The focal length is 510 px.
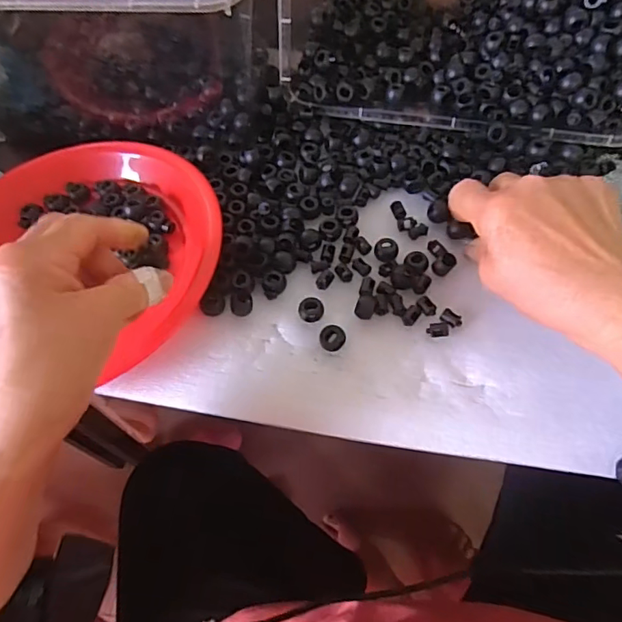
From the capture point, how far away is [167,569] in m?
0.551

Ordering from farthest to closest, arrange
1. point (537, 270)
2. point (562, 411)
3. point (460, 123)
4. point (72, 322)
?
1. point (460, 123)
2. point (562, 411)
3. point (537, 270)
4. point (72, 322)

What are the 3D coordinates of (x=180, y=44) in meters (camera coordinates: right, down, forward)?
(-0.117, -0.240, 0.462)

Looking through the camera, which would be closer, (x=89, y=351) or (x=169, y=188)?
(x=89, y=351)

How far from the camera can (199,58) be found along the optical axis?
459mm

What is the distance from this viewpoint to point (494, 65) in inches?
16.51

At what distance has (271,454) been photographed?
1039mm

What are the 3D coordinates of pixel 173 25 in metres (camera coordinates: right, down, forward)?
(-0.125, -0.260, 0.467)

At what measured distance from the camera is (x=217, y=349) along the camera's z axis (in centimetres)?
35.5

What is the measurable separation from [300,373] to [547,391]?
0.524 ft

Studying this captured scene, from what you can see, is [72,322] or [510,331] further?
[510,331]

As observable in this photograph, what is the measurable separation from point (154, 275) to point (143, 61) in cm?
26.7

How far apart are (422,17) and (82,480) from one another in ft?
3.152

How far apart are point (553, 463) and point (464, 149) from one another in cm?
24.8

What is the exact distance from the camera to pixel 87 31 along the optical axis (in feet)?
1.544

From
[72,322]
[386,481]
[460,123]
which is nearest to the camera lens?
[72,322]

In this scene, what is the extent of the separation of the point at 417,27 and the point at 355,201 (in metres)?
0.204

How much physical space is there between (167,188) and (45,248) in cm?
19.3

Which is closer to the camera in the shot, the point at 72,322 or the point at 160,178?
the point at 72,322

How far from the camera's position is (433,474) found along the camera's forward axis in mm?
1057

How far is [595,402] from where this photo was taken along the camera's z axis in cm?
31.9

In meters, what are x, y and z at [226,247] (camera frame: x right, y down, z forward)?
(-0.064, -0.048, 0.386)

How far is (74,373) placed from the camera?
0.790 feet
